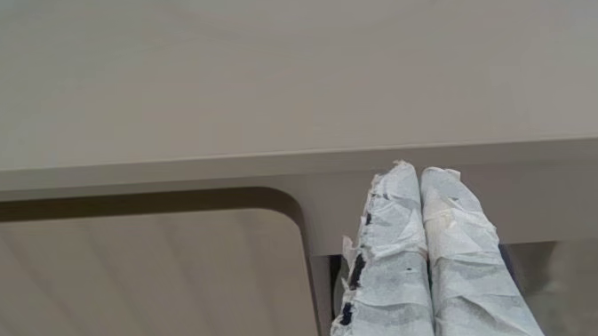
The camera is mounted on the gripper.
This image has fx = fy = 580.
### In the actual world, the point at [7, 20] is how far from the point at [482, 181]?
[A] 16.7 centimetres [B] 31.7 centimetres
B

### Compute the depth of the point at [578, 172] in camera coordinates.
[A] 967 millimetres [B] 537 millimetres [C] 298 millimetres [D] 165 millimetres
C

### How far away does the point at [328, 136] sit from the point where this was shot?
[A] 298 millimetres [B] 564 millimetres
A

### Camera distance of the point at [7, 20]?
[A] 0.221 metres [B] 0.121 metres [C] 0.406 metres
C

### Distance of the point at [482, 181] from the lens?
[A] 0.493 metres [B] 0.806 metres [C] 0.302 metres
C

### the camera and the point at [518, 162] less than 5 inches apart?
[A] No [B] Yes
A

